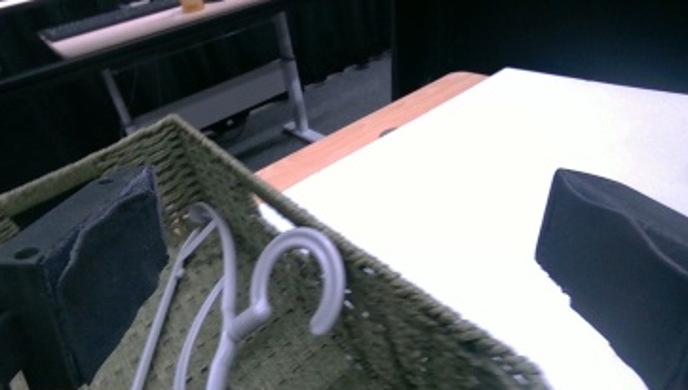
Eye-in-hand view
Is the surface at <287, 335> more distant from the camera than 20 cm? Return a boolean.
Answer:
True
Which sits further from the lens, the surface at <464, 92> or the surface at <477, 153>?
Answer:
The surface at <464, 92>
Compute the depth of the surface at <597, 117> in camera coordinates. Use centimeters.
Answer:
54.2 cm
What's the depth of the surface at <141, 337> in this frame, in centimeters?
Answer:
32.0 cm
